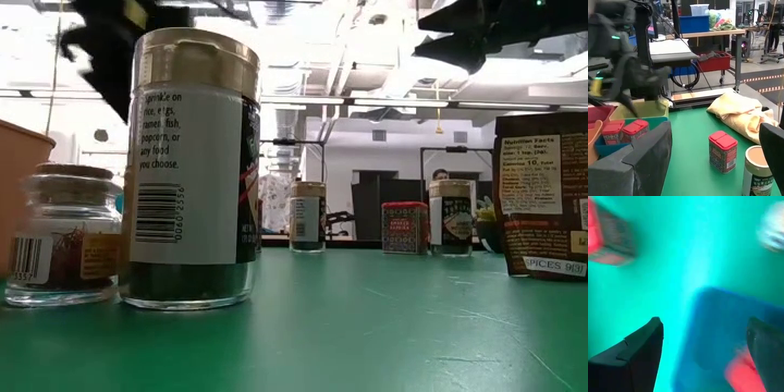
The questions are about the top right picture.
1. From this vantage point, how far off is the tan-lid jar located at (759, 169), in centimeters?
Approximately 31.1 cm.
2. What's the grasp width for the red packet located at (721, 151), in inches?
I'd put it at 2.8 in.
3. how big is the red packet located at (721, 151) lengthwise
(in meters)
Estimated 0.104 m.
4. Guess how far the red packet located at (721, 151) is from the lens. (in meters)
It's 0.412 m away.
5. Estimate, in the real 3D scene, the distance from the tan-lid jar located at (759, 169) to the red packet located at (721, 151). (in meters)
Just about 0.115 m.
